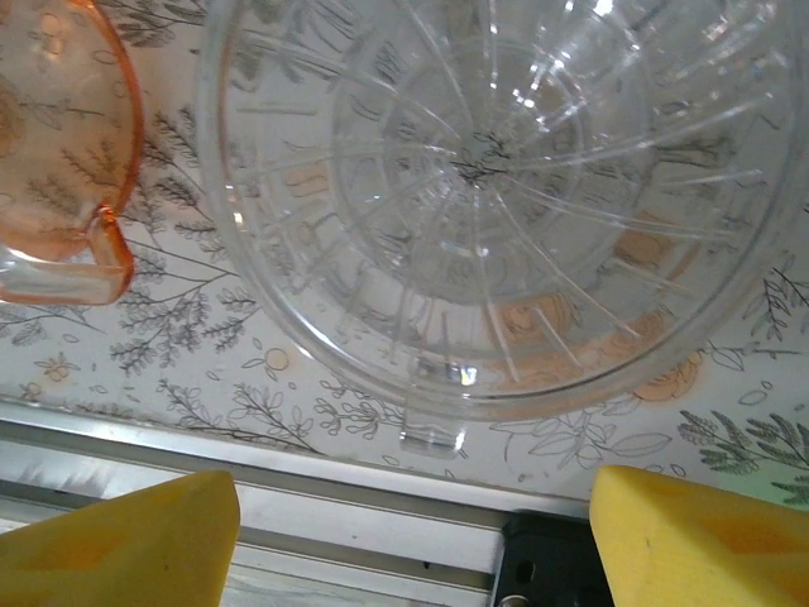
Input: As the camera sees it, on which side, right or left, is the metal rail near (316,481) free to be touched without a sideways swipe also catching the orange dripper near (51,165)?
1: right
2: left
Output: 1
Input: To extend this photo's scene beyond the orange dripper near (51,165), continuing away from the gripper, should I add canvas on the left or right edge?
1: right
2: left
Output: 2
